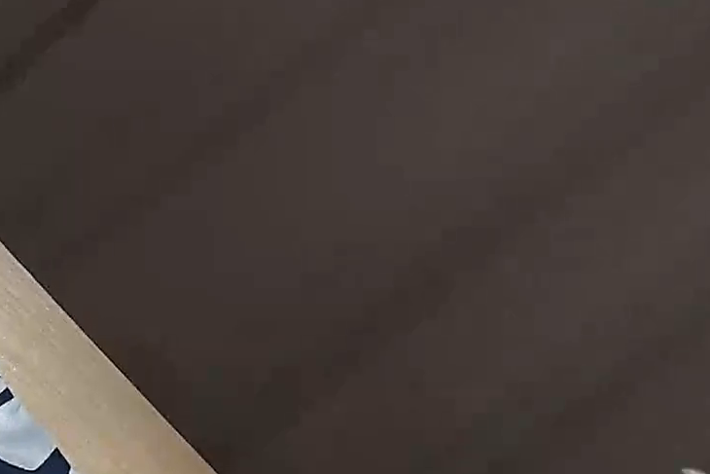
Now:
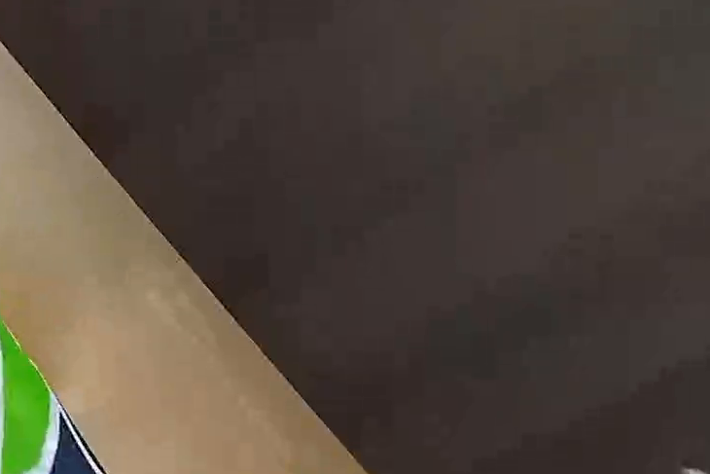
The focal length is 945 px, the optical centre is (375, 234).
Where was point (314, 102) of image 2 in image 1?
[398, 415]
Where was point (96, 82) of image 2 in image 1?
[199, 419]
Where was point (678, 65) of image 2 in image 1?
out of view
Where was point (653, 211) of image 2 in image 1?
out of view
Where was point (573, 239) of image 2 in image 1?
out of view
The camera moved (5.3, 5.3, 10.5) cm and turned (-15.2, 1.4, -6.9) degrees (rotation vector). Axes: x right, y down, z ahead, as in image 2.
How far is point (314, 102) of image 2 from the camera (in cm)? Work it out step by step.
In image 1: (398, 415)
Lens distortion: small
Without the rotation = (398, 415) rotated by (15.2, -1.4, 6.9) degrees = (368, 163)
Parallax in y = 163 - 102 = 61 px
Pixels from centre = 163 - 234 = -71 px
Depth = (focal length * move down - pixels from centre * move ahead) / parallax = (945 * 5.3 - (-71) * 10.5) / 61 = (5008.5 - (-745.5)) / 61 = 5754 / 61 = 94.3 cm
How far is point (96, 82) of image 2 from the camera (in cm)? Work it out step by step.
In image 1: (199, 419)
Lens distortion: small
Without the rotation = (199, 419) rotated by (15.2, -1.4, 6.9) degrees = (172, 143)
Parallax in x = 172 - 96 = 76 px
Pixels from centre = 172 - 375 = -203 px
Depth = (focal length * move right - pixels from centre * move ahead) / parallax = (945 * 5.3 - (-203) * 10.5) / 76 = (5008.5 - (-2131.5)) / 76 = 7140 / 76 = 93.9 cm
